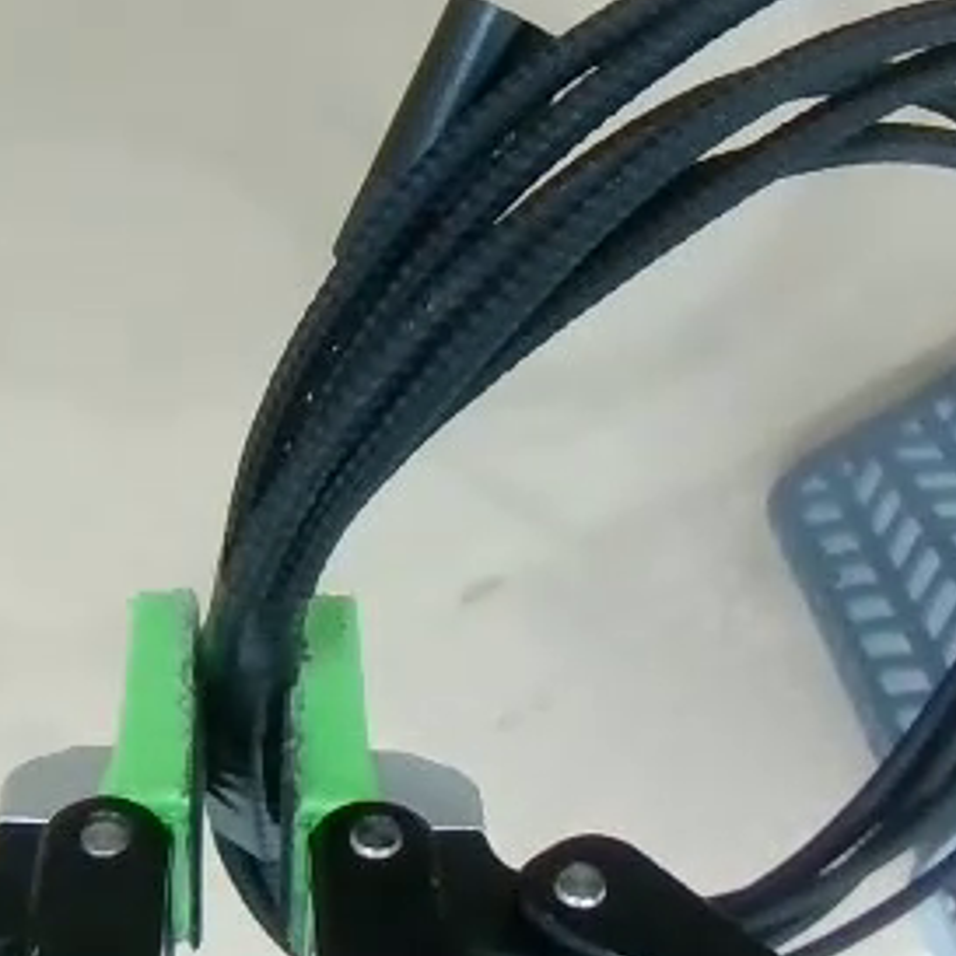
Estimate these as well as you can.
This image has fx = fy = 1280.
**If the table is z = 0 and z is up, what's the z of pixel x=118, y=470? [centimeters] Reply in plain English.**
Its height is 0.0 centimeters.

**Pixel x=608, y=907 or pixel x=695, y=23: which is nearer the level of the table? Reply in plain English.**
Pixel x=695, y=23 is lower.

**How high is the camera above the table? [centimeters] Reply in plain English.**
It's 25.1 centimeters up.

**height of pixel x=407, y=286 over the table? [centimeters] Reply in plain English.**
It's 14.9 centimeters up.

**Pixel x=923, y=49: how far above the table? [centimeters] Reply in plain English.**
It's 14.2 centimeters up.

